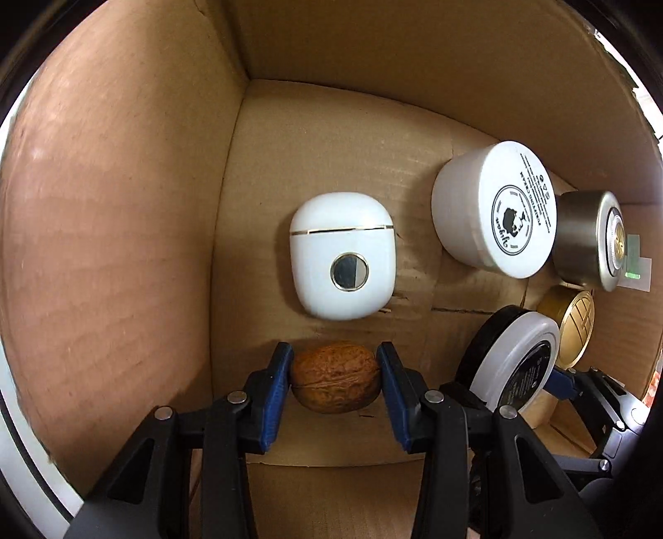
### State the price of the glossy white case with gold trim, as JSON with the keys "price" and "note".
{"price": null, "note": "The price can't be told from the photo."}

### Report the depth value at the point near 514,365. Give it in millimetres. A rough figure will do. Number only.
88

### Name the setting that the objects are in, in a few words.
Inside a cardboard box

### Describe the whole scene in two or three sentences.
A black gripper with blue finger pads reaches into an open cardboard box, with a brown walnut between its fingers. A glossy white case with gold trim sits near the middle of the box. Several round containers in white, black, gold and metallic grey are grouped along the right side.

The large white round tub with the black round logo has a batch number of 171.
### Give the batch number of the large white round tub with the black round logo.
171

